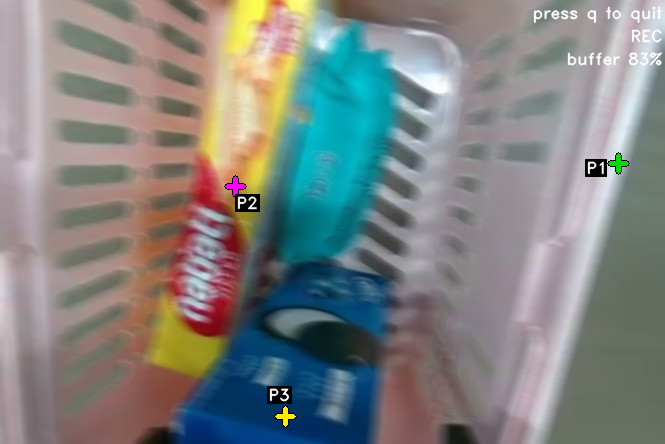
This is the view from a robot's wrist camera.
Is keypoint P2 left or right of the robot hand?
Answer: Keypoint P2 lies to the gripper's left.
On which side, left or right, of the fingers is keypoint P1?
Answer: Measured against the claw, keypoint P1 lies right.
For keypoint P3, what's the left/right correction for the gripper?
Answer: To line the gripper up with keypoint P3, it needs to move 0.008 metres left.
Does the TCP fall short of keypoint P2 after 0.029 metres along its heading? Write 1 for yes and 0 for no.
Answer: 1
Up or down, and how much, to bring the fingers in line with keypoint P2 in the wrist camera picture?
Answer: In the wrist view, the vertical jog that puts the tool tip in line with keypoint P2 is 0.085 metres up.
